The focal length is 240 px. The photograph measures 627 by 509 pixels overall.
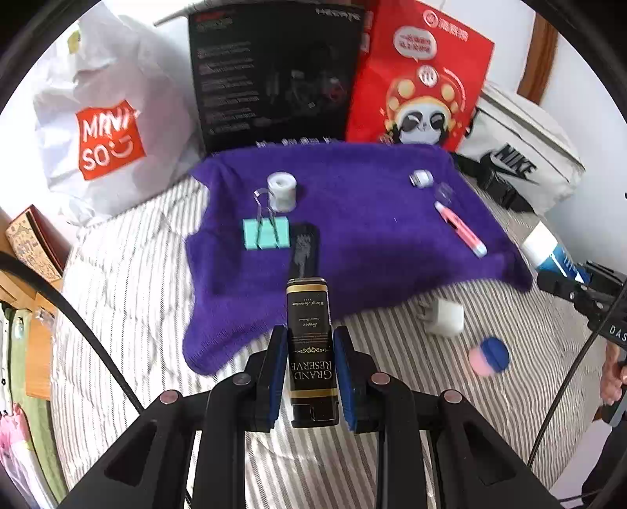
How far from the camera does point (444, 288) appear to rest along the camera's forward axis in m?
0.219

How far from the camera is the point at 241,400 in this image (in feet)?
0.225

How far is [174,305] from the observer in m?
0.194

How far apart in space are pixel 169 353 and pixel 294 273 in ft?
0.424

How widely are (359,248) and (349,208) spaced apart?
0.189 ft

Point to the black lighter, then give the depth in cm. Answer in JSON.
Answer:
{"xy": [311, 345], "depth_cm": 11.6}

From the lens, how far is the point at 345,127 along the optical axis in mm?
309

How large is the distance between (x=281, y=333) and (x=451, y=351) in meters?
0.167

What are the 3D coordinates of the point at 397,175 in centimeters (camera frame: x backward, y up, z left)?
(-30.8, 13.7, -12.6)

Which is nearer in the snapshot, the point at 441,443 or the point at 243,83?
the point at 441,443

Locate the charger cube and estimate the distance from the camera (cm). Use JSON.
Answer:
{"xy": [444, 317], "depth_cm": 17.6}

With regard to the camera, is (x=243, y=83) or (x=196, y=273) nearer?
(x=196, y=273)

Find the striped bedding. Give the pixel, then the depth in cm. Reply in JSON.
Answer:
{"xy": [136, 313], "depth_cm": 18.5}

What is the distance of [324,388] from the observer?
10.6cm

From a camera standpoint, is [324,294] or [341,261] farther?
[341,261]

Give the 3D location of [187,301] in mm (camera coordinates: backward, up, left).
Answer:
(-197, -27, 110)

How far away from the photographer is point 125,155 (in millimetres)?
177

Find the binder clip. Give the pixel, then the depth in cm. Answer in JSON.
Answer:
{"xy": [266, 233], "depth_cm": 22.0}

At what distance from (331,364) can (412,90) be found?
0.360 m

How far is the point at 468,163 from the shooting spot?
34.5 cm

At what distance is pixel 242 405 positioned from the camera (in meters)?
0.068
